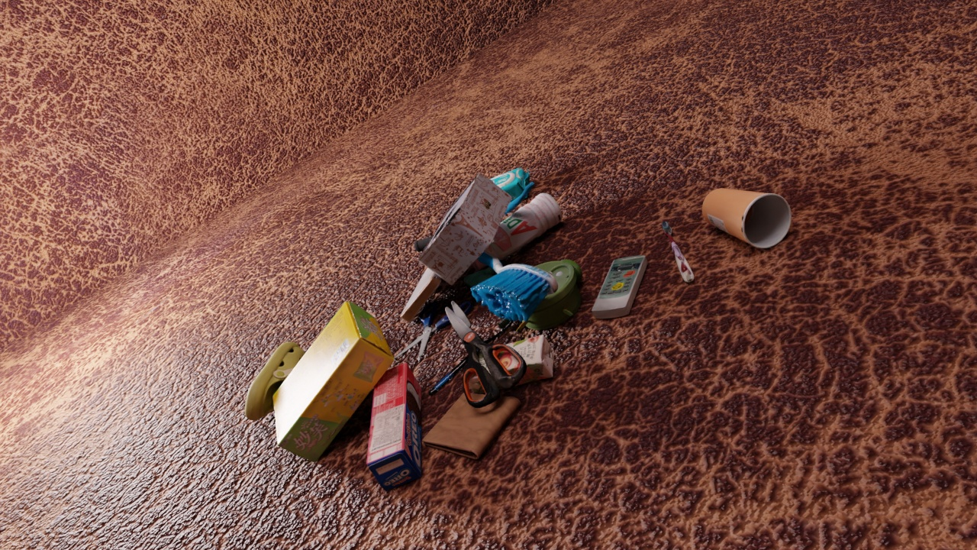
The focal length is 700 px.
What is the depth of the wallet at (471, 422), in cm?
95.2
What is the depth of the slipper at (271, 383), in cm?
124.1
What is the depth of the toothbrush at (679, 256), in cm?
107.8
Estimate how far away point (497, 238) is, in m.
1.498
